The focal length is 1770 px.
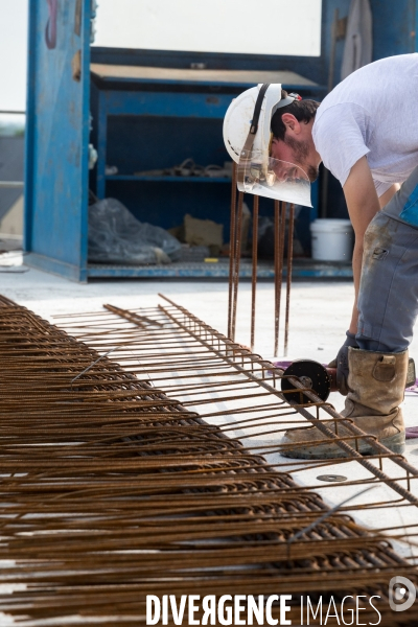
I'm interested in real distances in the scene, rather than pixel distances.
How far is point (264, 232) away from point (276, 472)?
1163cm

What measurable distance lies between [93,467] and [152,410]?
46.9 inches

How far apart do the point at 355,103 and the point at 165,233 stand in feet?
32.2

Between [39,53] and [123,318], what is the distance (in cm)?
686

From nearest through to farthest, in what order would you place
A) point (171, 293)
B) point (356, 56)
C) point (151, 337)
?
point (151, 337) → point (171, 293) → point (356, 56)

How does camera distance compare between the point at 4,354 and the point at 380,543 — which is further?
the point at 4,354

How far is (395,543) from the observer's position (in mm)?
3613

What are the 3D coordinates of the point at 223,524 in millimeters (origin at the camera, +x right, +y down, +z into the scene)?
(28, 415, 3492)

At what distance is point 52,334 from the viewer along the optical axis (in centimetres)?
776

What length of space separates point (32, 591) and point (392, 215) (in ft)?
8.16

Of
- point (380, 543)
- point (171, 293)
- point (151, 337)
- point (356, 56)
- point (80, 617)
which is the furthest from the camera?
point (356, 56)

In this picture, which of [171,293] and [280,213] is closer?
[280,213]

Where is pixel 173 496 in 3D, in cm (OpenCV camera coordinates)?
(-8, 40, 384)

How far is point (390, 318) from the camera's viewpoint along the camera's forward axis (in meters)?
5.22

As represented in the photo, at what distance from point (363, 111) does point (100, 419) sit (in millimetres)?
1199

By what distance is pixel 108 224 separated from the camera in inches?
571

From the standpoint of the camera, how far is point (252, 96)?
6.20 meters

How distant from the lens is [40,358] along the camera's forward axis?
6.59 meters

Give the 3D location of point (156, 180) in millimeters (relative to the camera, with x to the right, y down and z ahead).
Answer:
(-465, -1174, 15594)

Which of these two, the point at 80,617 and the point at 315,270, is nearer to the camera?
the point at 80,617

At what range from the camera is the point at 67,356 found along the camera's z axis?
21.8ft

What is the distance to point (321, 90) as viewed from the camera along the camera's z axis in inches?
634

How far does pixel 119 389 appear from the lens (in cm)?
595
